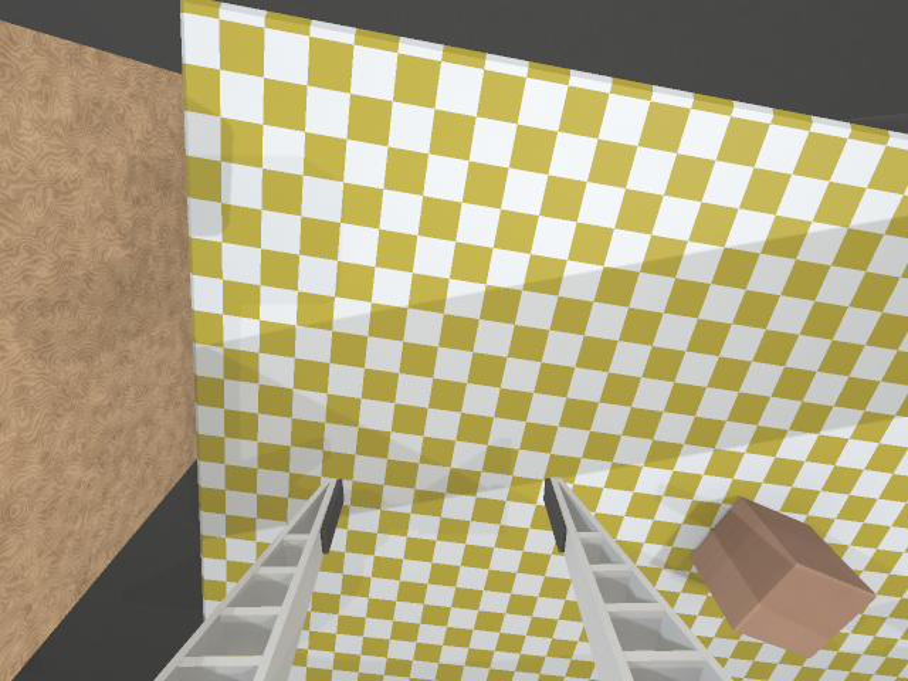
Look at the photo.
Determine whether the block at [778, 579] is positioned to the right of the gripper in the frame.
yes

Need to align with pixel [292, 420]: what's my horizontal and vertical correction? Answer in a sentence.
Correction is 5.7 cm to the left and 0.2 cm up.

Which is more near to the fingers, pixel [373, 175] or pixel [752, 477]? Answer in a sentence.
I'd say pixel [373, 175].

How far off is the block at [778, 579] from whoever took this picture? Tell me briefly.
About 16.5 cm from the camera.

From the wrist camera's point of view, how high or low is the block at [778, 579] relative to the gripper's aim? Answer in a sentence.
Go 4.2 cm down.

